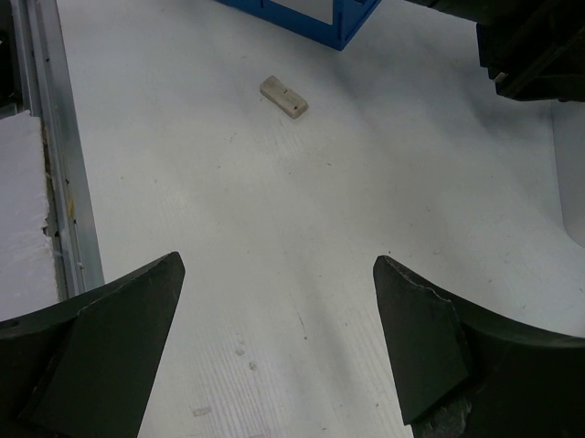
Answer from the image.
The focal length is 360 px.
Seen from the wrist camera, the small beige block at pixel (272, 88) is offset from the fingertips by 1.6 cm to the left.
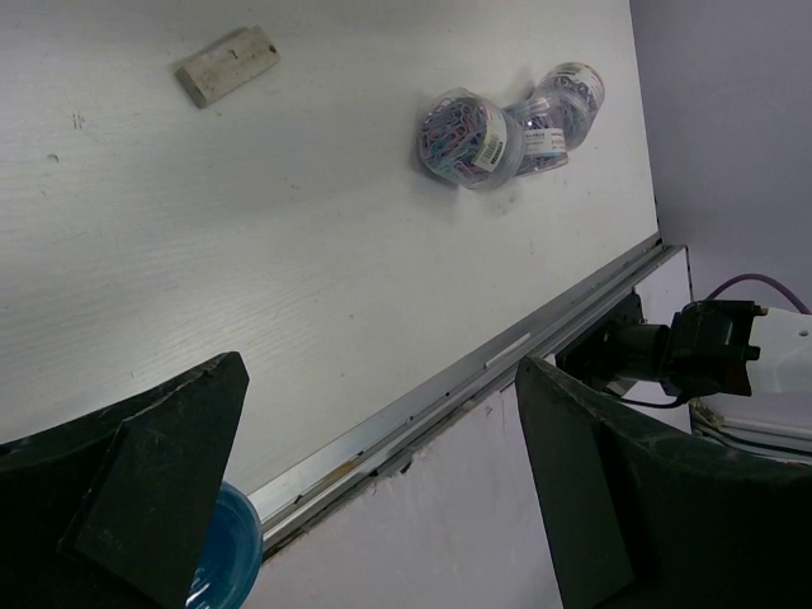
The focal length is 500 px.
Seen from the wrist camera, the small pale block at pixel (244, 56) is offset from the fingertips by 7.5 cm to the left.
